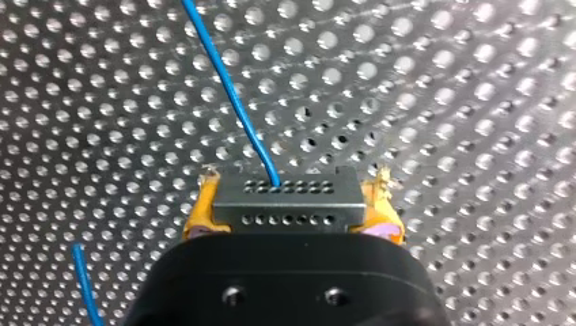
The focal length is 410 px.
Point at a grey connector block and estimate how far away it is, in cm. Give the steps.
Pixel: (317, 204)
Edges: (215, 199), (363, 199)
Apparent size = 363 - 215 = 148 px
Actual size ≈ 4.2 cm
Depth = focal length * actual size / apparent size = 410 * 4.2 / 148 = 11.6 cm
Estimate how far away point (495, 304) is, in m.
0.262
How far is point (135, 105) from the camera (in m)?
0.280
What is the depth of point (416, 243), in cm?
26.1
